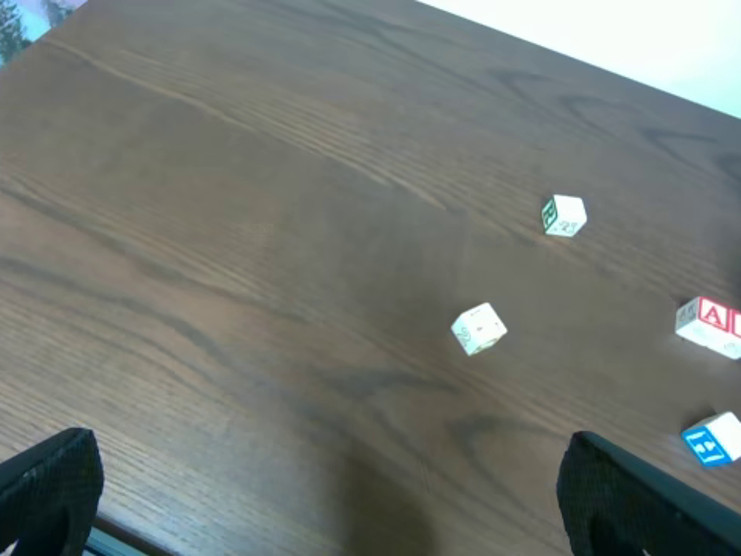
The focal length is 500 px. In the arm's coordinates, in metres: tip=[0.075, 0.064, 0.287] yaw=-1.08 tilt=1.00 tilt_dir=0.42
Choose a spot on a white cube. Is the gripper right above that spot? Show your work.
White cube: at (479, 329)
Where the gripper would land: (271, 542)
Gap right in the picture ≈ 0.164 m
Gap up in the picture ≈ 0.162 m
Picture right, in the arm's axes = (cos(yaw), sin(yaw)) = (cos(-1.08), sin(-1.08)) = (0.471, -0.882)
Picture up, in the arm's axes = (-sin(yaw), cos(yaw)) = (0.882, 0.471)
Move = gap right * picture right + gap up * picture up = 0.164 * (0.471, -0.882) + 0.162 * (0.882, 0.471) = (0.220, -0.068) m
Goal = tip + move = (0.075, 0.064) + (0.220, -0.068) = (0.295, -0.004) m
Length of the move = sqrt(0.220^2 + (-0.068)^2) = 0.230 m
Lined up (within 0.02 m)? 0.230 >= 0.02, so no
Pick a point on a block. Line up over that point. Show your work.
Block: at (718, 439)
Where the gripper would land: (271, 542)
Gap right in the picture ≈ 0.349 m
Gap up in the picture ≈ 0.076 m
Picture right, in the arm's axes = (cos(yaw), sin(yaw)) = (cos(-1.08), sin(-1.08)) = (0.471, -0.882)
Picture up, in the arm's axes = (-sin(yaw), cos(yaw)) = (0.882, 0.471)
Move = gap right * picture right + gap up * picture up = 0.349 * (0.471, -0.882) + 0.076 * (0.882, 0.471) = (0.231, -0.272) m
Goal = tip + move = (0.075, 0.064) + (0.231, -0.272) = (0.306, -0.208) m
Length of the move = sqrt(0.231^2 + (-0.272)^2) = 0.357 m
Already lined up (within 0.02 m)? 0.357 >= 0.02, so no
